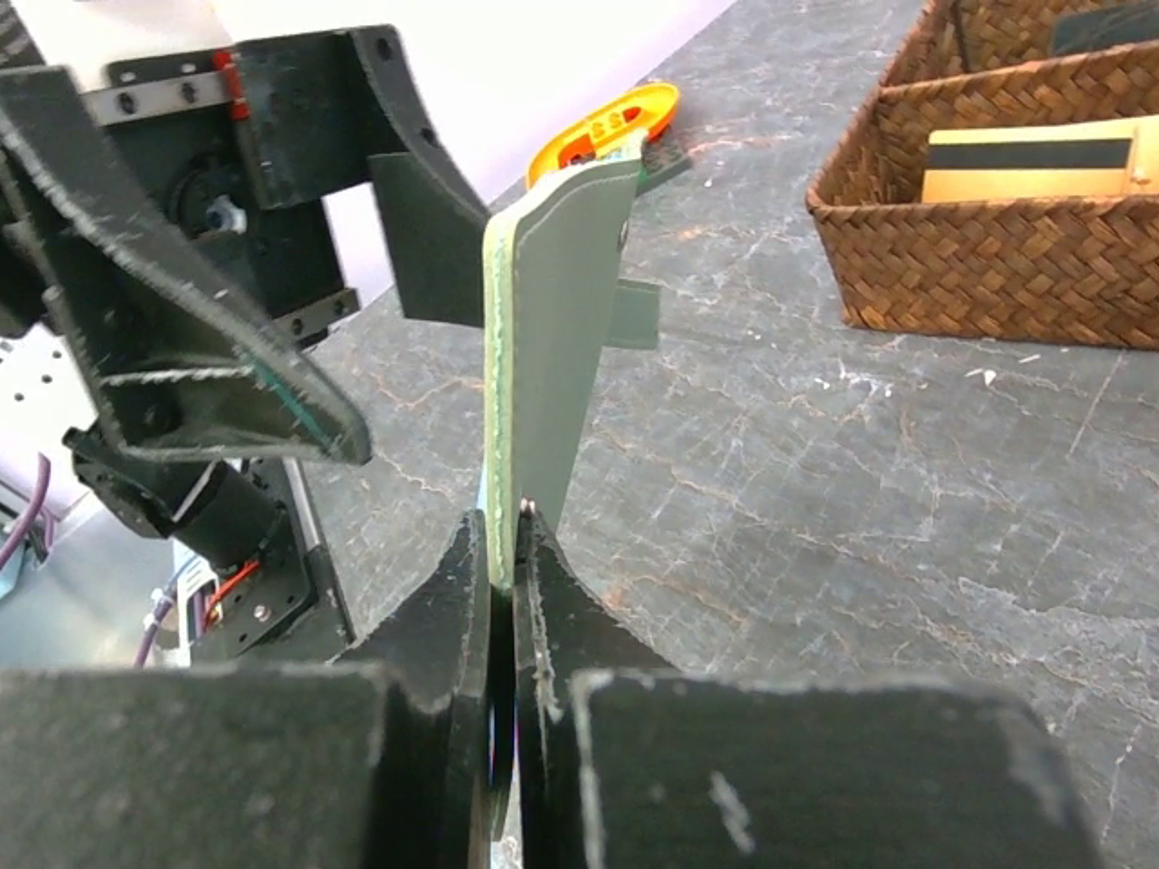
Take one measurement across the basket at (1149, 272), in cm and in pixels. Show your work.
Actual size ≈ 12.4 cm
Edges: (1046, 60), (1046, 339)
Size in pixels = 339 - 60 = 279 px
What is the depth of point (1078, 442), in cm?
30.8
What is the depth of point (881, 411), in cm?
36.8
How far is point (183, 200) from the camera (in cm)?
23.6
